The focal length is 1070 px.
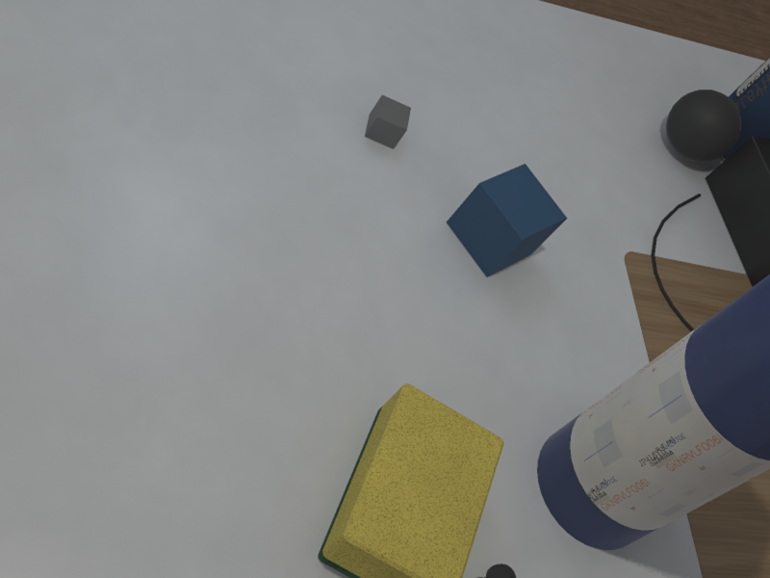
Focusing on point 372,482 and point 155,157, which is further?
point 155,157

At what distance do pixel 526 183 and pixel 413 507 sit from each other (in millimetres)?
274

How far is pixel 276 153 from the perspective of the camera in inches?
29.68

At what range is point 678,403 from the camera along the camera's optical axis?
0.594 meters

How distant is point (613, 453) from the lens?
640 millimetres

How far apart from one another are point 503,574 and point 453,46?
45.3cm

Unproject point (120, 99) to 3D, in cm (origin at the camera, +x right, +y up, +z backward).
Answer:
(-17.8, 12.7, -71.8)

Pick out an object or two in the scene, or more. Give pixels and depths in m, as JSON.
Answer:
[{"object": "block", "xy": [388, 121], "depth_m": 0.784}, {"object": "sponge", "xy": [413, 492], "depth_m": 0.612}]

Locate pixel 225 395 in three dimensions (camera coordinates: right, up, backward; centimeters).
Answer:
(-9.5, -6.4, -63.8)

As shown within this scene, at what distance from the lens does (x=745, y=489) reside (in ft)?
2.568

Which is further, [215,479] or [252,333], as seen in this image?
[252,333]

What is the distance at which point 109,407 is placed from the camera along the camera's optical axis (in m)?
0.602

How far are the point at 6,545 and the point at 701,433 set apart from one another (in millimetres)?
372

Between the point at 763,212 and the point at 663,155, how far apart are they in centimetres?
10.3

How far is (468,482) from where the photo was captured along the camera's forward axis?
24.90 inches

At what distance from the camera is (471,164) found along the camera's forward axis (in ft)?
2.742

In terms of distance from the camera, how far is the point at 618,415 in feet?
2.098

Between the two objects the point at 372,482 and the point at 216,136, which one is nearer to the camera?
the point at 372,482
